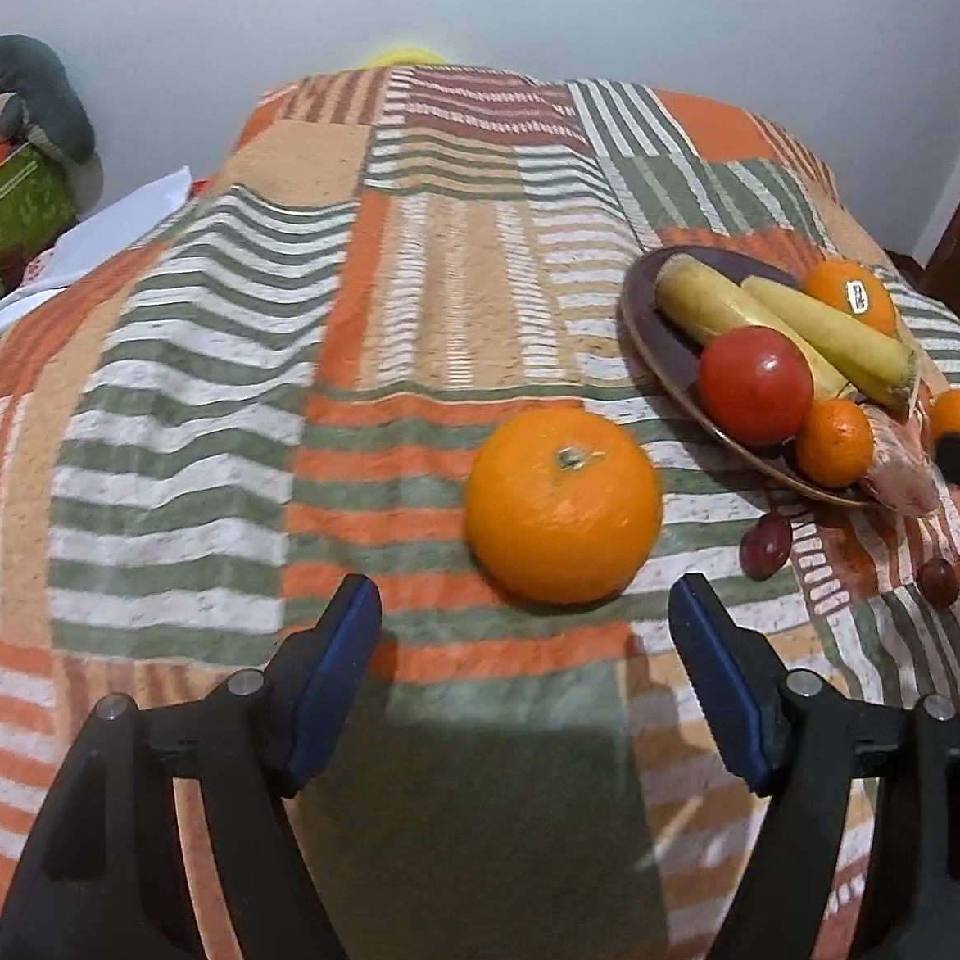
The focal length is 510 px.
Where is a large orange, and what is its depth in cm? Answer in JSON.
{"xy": [563, 504], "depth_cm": 14.1}
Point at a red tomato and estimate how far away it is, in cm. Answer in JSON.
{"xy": [756, 383], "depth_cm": 17.6}
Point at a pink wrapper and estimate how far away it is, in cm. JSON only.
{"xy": [904, 468], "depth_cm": 17.1}
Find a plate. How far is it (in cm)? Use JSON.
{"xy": [645, 326], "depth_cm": 22.3}
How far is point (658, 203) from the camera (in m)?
0.362
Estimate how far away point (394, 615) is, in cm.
15.4
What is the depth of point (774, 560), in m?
0.171
